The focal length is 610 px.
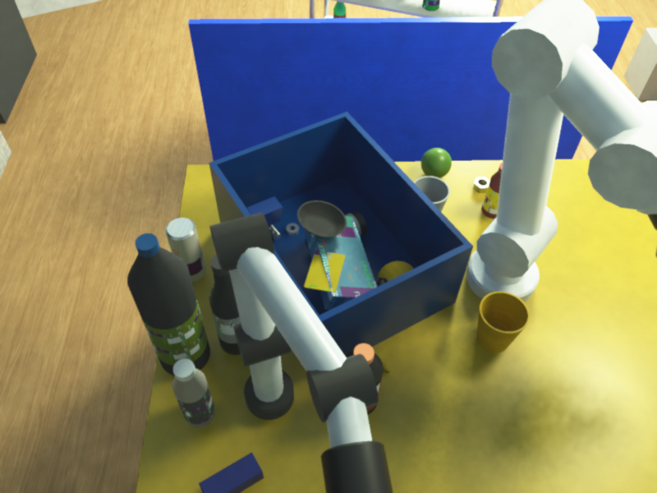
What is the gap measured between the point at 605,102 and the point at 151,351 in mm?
1658

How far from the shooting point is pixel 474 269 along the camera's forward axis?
3.770 feet

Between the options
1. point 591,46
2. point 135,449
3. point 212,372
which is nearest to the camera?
point 591,46

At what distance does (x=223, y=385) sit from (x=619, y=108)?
0.731 m

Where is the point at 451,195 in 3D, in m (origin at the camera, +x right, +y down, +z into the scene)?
(0.266, -0.111, 1.317)

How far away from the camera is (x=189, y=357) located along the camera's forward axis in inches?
39.29

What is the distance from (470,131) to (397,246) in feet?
2.271

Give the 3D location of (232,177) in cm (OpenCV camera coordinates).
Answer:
(-18.3, -13.3, 116.7)

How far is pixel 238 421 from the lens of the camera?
3.255ft

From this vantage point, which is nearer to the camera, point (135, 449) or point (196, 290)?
point (196, 290)

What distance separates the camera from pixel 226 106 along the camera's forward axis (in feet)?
5.460

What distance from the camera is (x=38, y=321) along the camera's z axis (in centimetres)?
209.4

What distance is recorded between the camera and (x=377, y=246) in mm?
1221

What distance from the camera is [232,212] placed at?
1113 mm

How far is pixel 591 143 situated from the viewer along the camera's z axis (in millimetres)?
812

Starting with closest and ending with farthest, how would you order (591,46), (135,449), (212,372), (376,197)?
(591,46) < (212,372) < (376,197) < (135,449)

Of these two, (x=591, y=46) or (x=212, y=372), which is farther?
(x=212, y=372)

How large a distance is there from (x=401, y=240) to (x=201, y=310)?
41.1 cm

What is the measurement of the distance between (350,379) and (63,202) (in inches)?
82.29

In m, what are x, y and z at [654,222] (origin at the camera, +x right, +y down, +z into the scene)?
(0.445, -0.033, 0.830)

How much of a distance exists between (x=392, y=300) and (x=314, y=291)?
205 millimetres

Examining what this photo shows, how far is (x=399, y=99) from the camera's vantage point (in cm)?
166.8

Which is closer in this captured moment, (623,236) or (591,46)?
(591,46)
